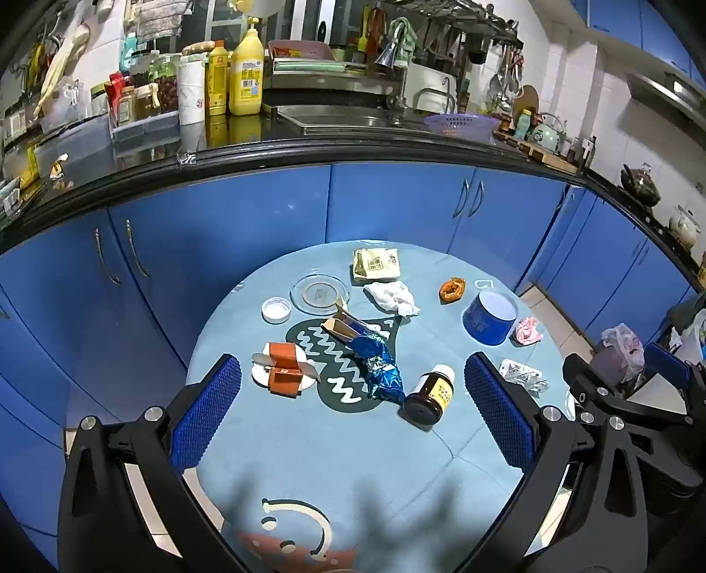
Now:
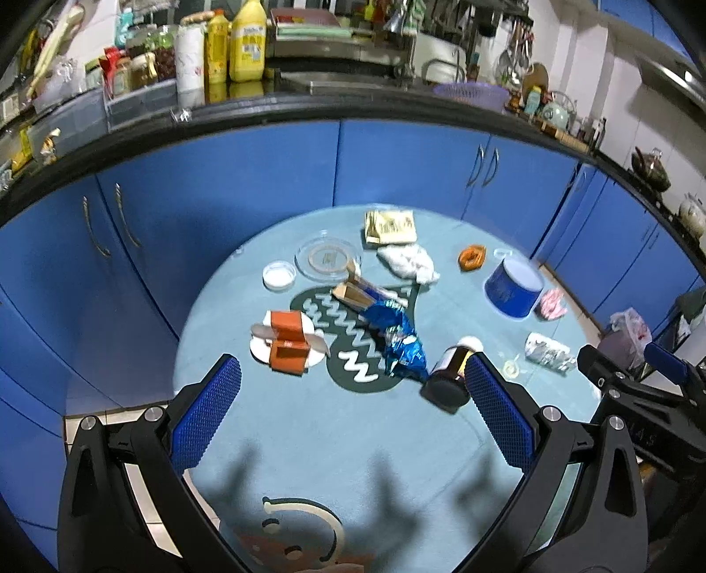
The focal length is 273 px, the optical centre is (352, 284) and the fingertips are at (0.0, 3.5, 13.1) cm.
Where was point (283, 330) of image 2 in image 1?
[279, 359]
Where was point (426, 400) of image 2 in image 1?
[403, 419]
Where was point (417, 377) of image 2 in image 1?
[396, 399]
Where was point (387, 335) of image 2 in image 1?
[369, 364]
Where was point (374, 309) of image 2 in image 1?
[359, 341]
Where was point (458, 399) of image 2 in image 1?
[430, 419]
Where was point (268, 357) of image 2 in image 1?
[267, 381]
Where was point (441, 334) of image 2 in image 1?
[419, 362]
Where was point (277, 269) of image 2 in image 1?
[274, 304]
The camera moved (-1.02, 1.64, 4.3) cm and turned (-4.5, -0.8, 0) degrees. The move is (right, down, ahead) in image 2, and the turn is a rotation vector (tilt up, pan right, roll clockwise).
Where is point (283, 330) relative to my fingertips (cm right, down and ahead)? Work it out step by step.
Match in image 1: (279, 359)
Lens distortion: small
Corrected for the turn = (279, 359) rotated by (4.5, 0.8, 0) degrees = (284, 336)
Disparity in y = 336 − 330 = 6 px, too small to triangulate
Depth by eye ≈ 24.3 cm
Right of the camera ≈ -6.3 cm
Down from the camera ≈ 4.3 cm
Offset = (right, down, depth) − fingertips = (-6.3, 4.3, 24.3) − (0.0, 3.5, 13.1) = (-6.3, 0.8, 11.2) cm
Is that point where the fingertips would close? no
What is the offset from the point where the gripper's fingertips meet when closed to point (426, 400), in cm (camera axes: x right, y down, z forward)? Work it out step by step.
Match in image 1: (403, 419)
Lens distortion: significant, but it mostly cancels in the depth
Corrected for the turn = (403, 419) rotated by (4.5, 0.8, 0) degrees = (405, 394)
Disparity in x = 405 − 426 = -21 px
Pixels from centre = 405 − 352 = 53 px
Depth = (focal length × move right − pixels from centre × move ahead) / disparity = (273 × (-1.02) − 53 × 4.3) / (-21) = (-278.46 − 227.9) / (-21) = -506.36 / (-21) = 24.1 cm
Right of the camera ≈ 7.3 cm
Down from the camera ≈ 11.3 cm
Offset = (right, down, depth) − fingertips = (7.3, 11.3, 24.1) − (0.0, 3.5, 13.1) = (7.3, 7.8, 11.0) cm
Is that point where the fingertips would close? no
